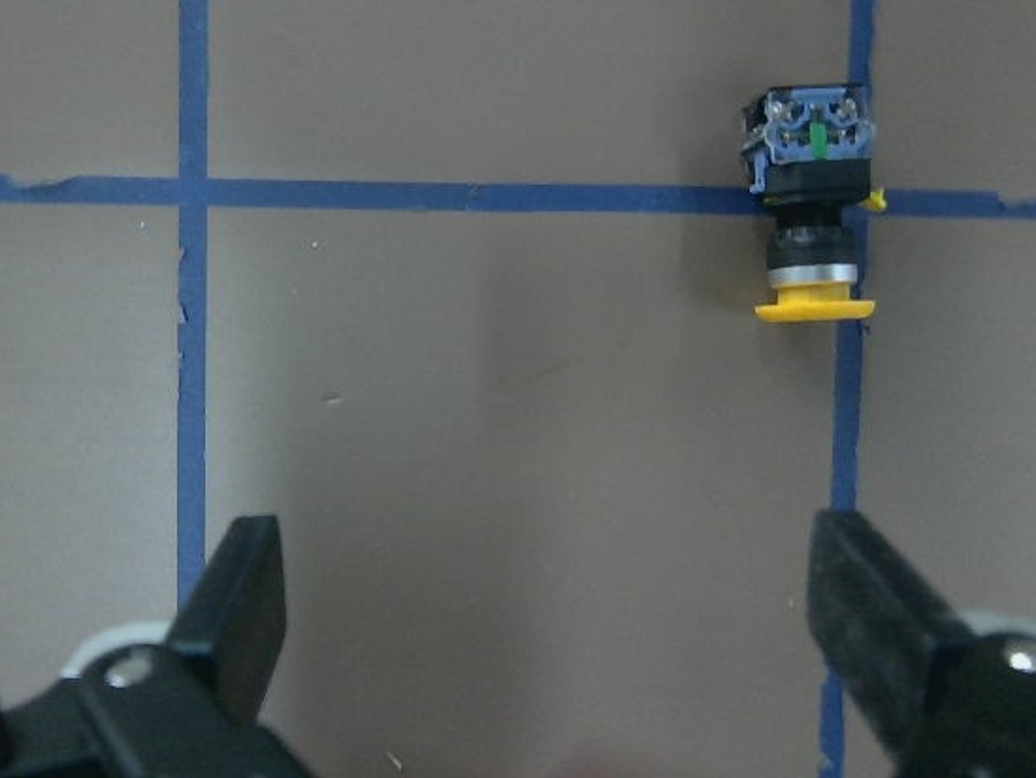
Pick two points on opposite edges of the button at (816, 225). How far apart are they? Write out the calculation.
Real span ≈ 7.5 cm
Edge pixels: (803, 86), (825, 321)
Apparent span = √((825 − 803)² + (321 − 86)²) = 236 px
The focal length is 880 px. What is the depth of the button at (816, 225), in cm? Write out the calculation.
Depth = focal length × real span / apparent span = 880 × 7.5 / 236 = 28.0 cm
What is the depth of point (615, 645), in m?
0.305
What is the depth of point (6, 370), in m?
0.298
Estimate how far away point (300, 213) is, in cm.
30.2
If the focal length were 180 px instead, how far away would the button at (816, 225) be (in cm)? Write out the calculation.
Depth = focal length × real span / apparent span = 180 × 7.5 / 236 = 5.7 cm
